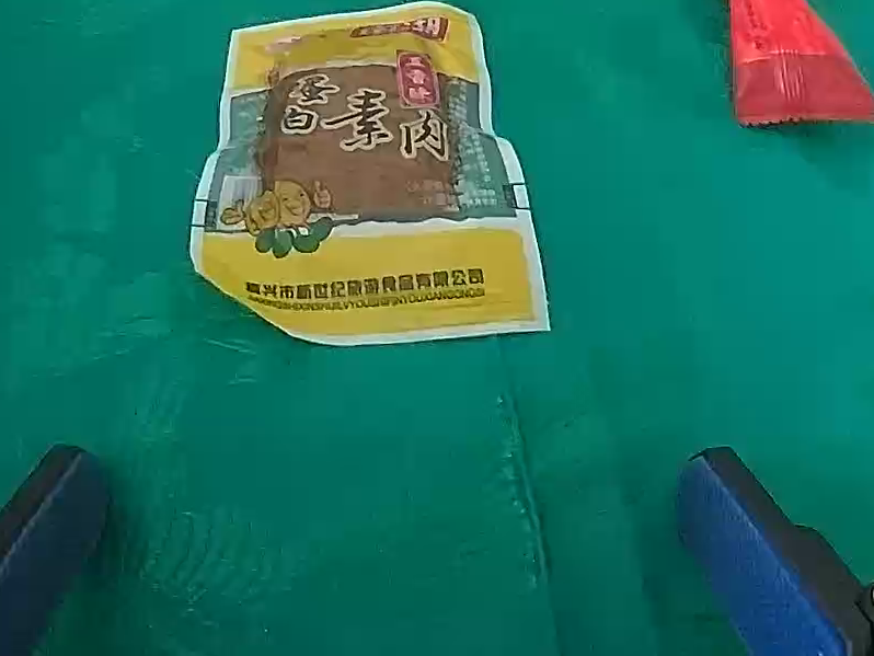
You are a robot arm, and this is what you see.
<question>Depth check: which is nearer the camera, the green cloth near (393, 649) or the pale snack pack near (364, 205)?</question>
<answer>green cloth</answer>
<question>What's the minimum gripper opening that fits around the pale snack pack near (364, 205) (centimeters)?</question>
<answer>7.3</answer>
